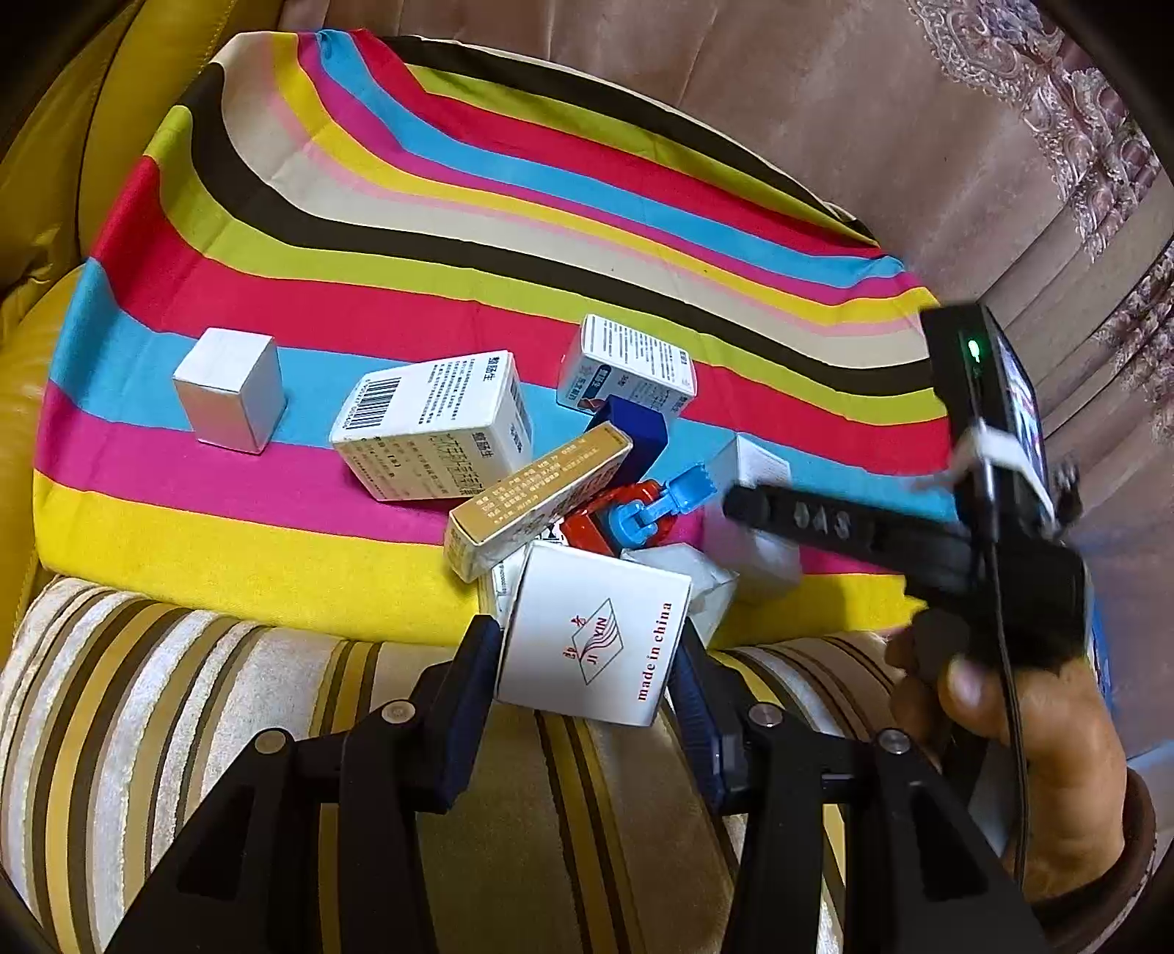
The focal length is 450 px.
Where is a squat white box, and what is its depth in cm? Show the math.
Position in the image: (593, 630)
Opposite edges: (509, 617), (671, 657)
Size in the image = √((671 - 509)² + (657 - 617)²) = 167 px
Actual size ≈ 3.9 cm
Depth = focal length · actual size / size in the image = 450 · 3.9 / 167 = 10.5 cm
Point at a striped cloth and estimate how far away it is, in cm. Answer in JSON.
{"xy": [360, 200], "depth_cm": 27.9}
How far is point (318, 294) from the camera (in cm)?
22.2
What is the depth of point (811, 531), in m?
0.128
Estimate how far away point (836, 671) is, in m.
0.178
